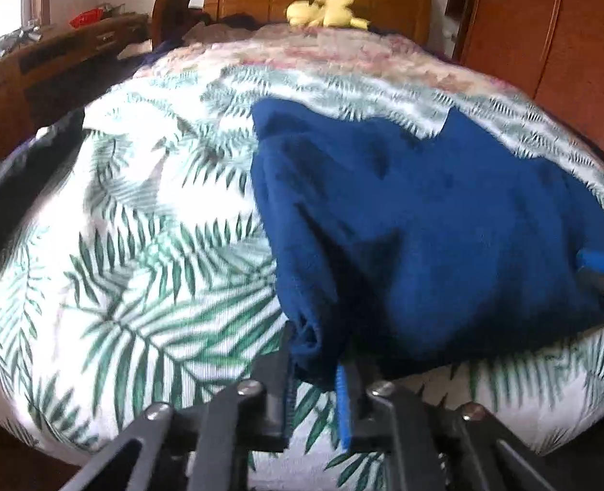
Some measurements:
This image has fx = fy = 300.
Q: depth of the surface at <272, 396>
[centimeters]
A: The surface at <272, 396> sits about 7.8 cm away.
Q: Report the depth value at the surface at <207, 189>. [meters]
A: I'd say 0.242 m.
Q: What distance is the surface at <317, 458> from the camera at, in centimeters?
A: Approximately 11.2 cm.
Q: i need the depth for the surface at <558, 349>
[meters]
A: Roughly 0.146 m from the viewpoint.
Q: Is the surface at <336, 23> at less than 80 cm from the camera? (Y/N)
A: N
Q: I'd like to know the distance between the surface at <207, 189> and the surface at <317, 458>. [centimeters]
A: The distance is about 21.5 cm.
